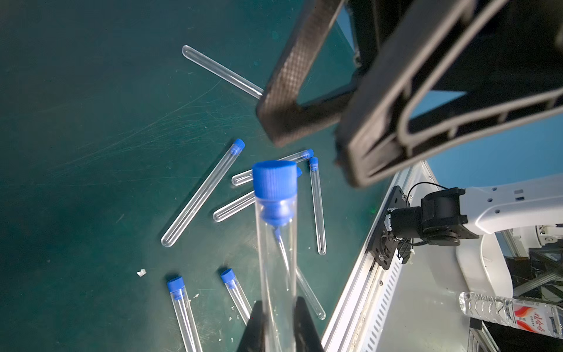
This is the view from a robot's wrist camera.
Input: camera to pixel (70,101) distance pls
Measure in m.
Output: about 0.194 m
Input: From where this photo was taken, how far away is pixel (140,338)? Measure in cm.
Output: about 19.6 cm
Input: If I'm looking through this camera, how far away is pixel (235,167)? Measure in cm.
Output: about 27.6 cm
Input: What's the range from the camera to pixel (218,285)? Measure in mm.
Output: about 241 mm
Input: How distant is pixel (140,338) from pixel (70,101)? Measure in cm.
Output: about 23.0 cm
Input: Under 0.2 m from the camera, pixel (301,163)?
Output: no
